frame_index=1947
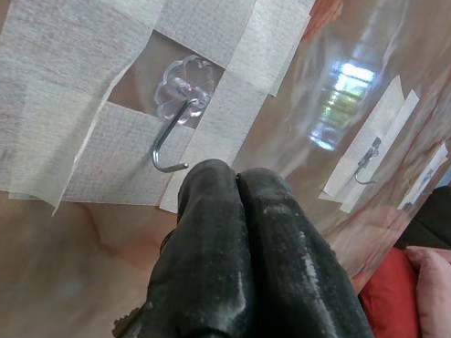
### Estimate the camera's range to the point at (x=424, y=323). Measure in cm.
95.7cm

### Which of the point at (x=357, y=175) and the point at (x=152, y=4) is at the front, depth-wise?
The point at (x=152, y=4)

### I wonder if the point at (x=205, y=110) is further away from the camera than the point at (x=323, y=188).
No

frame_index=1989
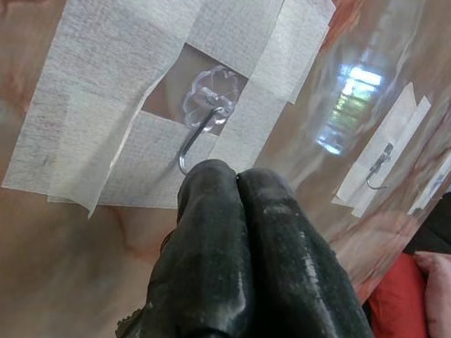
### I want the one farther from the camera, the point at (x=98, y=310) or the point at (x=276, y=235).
The point at (x=98, y=310)

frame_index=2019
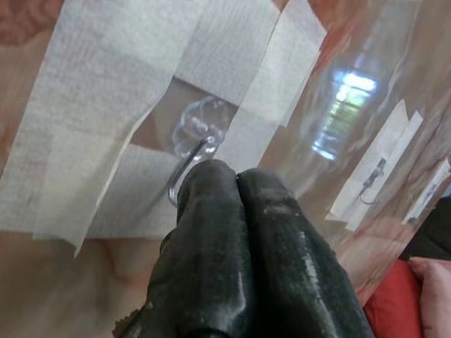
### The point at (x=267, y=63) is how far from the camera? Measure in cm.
12.7cm

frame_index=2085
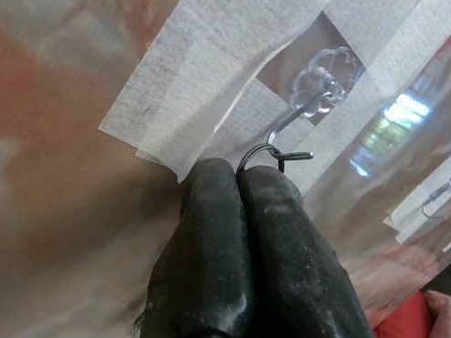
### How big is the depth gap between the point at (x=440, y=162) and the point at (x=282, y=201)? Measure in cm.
15.0cm

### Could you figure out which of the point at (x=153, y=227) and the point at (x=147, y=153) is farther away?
The point at (x=153, y=227)

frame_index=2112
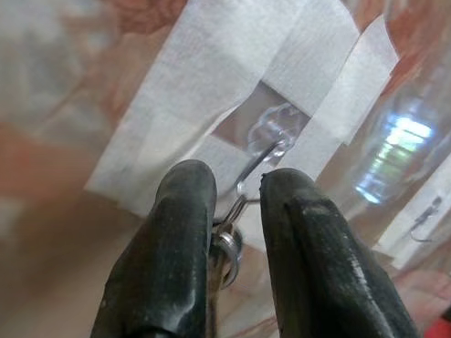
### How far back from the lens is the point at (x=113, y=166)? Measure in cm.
10.6cm

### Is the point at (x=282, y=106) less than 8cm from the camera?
No

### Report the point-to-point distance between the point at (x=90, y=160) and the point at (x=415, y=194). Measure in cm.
22.5cm

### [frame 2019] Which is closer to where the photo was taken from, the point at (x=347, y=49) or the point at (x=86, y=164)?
The point at (x=86, y=164)

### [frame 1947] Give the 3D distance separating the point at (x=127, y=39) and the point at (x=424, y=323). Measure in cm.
109.2cm

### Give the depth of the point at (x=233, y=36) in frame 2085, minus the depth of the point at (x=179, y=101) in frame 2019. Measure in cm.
-2.3cm

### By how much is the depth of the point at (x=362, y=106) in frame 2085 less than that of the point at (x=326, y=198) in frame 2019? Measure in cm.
11.1cm

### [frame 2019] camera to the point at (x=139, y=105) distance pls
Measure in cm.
10.0cm

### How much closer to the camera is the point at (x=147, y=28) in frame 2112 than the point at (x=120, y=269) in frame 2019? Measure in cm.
4.3cm

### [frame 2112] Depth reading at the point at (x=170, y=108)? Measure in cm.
10.5cm

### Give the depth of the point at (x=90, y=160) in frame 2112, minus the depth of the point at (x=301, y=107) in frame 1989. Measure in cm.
-6.8cm

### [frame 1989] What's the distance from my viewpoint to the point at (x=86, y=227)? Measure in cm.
11.8cm

